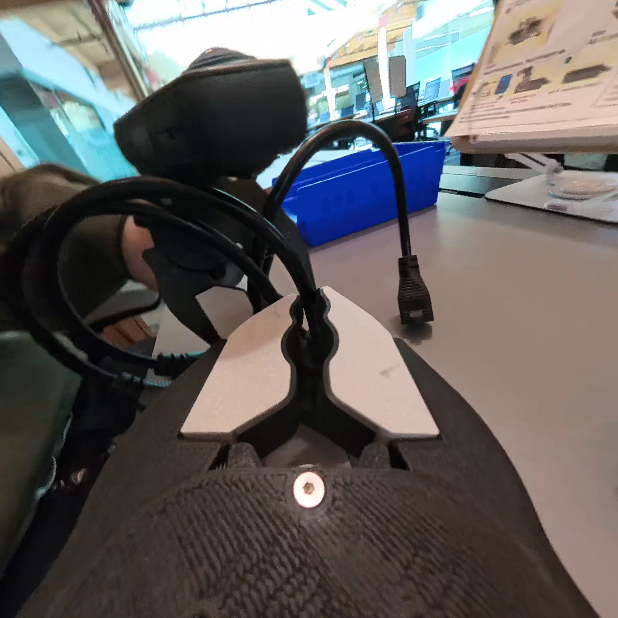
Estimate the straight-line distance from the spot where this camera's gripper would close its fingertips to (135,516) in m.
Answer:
0.112

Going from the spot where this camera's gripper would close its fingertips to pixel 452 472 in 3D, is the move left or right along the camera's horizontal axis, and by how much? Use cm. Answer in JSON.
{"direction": "right", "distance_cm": 3.1}

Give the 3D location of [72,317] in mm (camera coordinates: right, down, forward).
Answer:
(-114, 4, 125)

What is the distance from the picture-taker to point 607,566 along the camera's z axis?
0.110 metres

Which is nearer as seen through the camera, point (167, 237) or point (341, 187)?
point (167, 237)

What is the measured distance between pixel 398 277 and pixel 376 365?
10.49 inches

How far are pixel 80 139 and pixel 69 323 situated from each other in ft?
21.129

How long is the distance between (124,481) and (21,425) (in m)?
0.281

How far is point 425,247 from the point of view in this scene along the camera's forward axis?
0.373 metres

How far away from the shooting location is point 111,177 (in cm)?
477.2

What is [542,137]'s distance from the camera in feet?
1.018

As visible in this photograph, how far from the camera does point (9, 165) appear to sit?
26.39 inches

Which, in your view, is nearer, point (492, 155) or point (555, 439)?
point (555, 439)

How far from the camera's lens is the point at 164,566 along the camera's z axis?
0.041m

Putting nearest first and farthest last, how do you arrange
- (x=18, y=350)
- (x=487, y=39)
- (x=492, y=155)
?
(x=18, y=350)
(x=487, y=39)
(x=492, y=155)

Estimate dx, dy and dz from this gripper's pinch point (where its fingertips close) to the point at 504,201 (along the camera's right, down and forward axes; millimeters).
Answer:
(330, -172, 292)

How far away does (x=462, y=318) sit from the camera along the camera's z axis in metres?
0.245

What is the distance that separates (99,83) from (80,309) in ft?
23.876

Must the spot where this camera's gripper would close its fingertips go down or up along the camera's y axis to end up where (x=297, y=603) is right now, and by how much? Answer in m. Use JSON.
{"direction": "down", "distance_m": 0.051}

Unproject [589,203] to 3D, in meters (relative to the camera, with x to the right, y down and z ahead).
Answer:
(0.373, -0.140, 0.345)

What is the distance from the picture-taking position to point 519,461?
0.482 ft

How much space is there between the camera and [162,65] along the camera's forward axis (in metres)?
4.673

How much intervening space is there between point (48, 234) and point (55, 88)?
22.257 feet

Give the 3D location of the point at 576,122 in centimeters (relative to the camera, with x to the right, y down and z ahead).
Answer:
(29.7, -20.7, 28.8)

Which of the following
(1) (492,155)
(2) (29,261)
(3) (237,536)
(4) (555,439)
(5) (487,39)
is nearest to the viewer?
(3) (237,536)

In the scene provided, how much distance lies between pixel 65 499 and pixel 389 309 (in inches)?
13.14

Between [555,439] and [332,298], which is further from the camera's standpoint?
[555,439]
